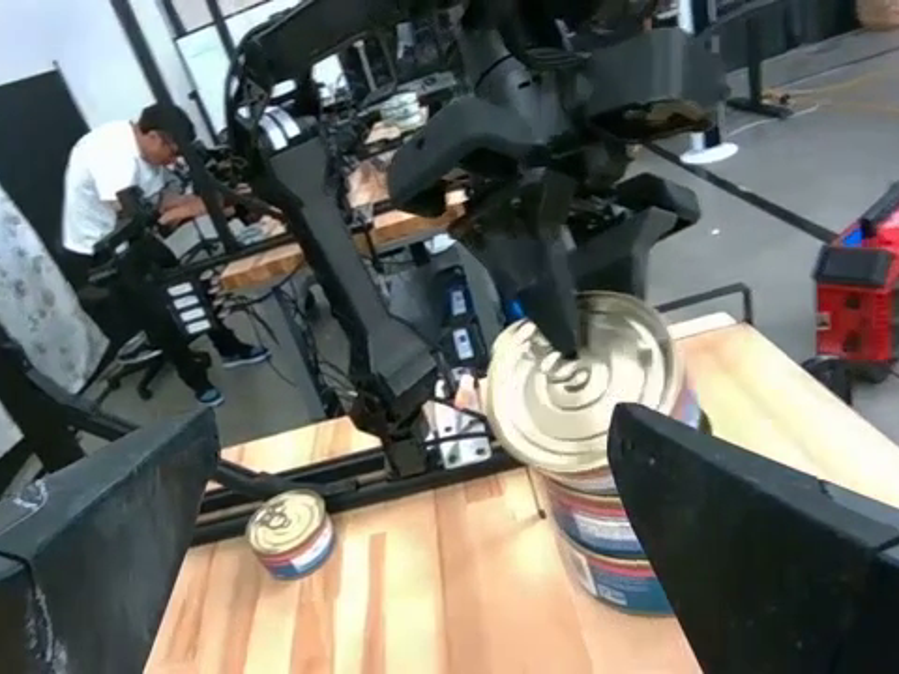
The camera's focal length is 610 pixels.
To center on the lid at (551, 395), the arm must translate right.
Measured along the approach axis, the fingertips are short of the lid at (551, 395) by seventeen centimetres.
